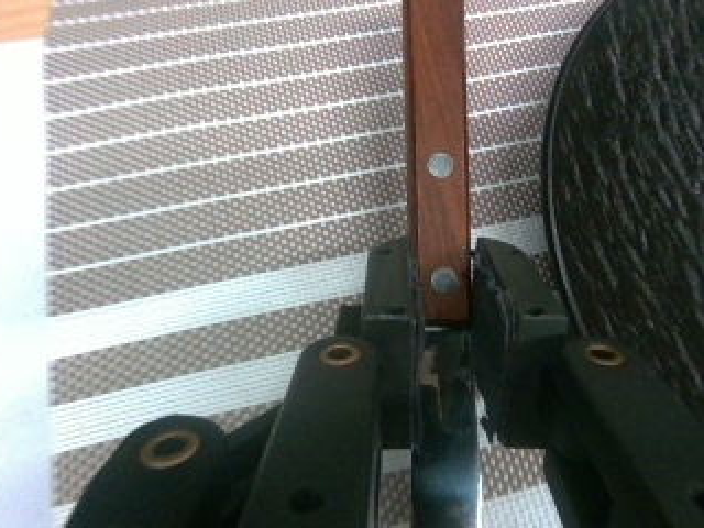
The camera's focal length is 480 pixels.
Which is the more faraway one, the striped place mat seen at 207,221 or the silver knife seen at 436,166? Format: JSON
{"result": "striped place mat"}
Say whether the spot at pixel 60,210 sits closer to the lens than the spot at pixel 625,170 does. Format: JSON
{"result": false}
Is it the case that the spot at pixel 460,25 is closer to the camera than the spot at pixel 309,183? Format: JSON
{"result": true}
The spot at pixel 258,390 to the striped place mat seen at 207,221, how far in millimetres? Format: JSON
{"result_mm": 50}
